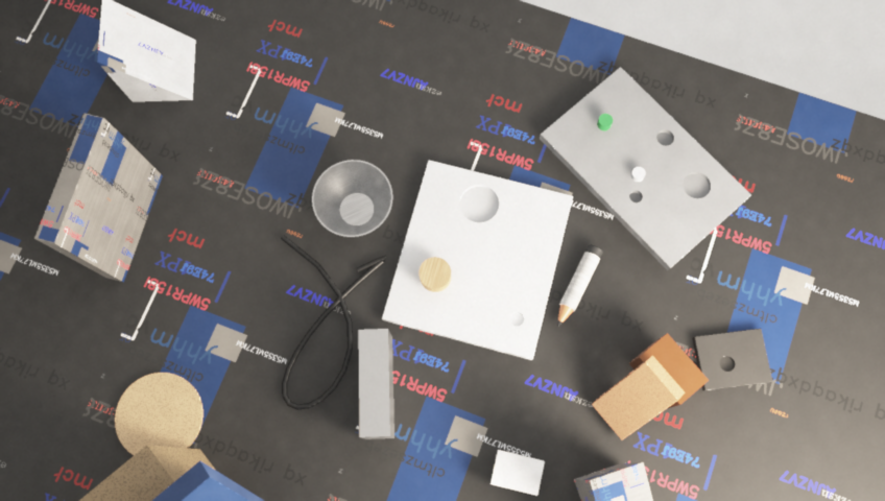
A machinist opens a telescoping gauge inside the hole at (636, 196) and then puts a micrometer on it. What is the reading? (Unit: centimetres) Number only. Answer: 1.4
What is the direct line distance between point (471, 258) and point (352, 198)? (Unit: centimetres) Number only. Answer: 14.7
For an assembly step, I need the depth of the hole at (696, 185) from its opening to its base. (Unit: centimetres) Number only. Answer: 0.6
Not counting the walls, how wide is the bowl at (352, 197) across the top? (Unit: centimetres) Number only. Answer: 8.1
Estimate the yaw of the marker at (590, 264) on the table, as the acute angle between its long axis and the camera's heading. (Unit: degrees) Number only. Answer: 32
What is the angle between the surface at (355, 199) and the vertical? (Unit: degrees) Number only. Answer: 89
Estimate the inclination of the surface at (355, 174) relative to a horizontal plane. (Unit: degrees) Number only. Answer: 60
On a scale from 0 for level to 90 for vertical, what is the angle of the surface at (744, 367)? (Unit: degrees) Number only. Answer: 0
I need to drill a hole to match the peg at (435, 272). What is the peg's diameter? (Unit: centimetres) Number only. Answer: 3.4
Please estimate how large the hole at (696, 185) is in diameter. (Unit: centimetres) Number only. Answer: 3.0
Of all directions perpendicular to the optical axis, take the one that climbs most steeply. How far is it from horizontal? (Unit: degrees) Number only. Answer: 15
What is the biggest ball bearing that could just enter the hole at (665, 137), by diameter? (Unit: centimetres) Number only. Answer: 1.9
